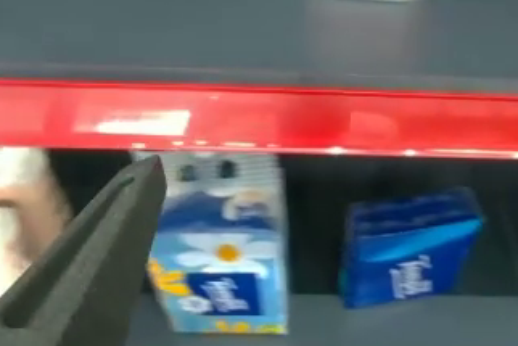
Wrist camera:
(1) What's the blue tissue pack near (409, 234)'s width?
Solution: 14.6cm
